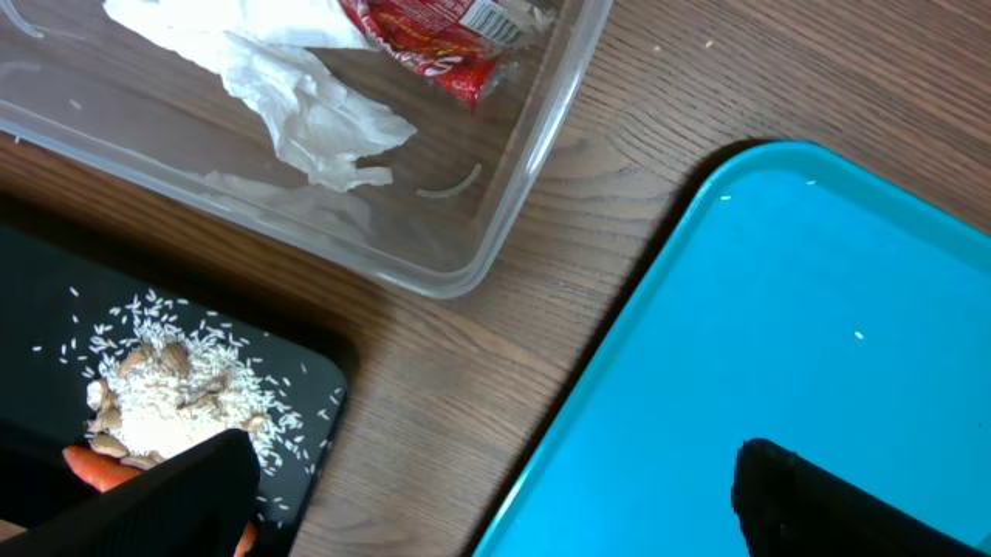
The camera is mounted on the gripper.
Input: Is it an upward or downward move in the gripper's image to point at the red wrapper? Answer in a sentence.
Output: In the camera picture, the vertical way to aim at the red wrapper is up.
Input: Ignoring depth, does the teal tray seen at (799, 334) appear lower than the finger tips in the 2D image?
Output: No.
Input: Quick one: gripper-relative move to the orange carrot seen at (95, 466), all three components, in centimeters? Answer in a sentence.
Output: Relative to the gripper's fingertips, the orange carrot seen at (95, 466) is positioned 25.8 centimetres to the left, 17.6 centimetres down and 16.2 centimetres forward.
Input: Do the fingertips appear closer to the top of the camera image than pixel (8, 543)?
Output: Yes.
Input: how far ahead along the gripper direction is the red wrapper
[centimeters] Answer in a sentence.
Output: The approach depth from the fingertips to the red wrapper is about 17.6 centimetres.
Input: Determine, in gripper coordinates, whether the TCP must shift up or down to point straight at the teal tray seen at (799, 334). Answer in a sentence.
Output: In the end effector's frame, pointing straight at the teal tray seen at (799, 334) requires the gripper to move down.
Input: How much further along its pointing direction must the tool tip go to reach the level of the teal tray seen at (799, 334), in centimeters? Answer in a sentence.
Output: The axial distance from the jaws to the teal tray is 17.7 centimetres.
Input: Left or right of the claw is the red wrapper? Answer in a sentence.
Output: Aligning the TCP with the red wrapper requires a shift to the left.
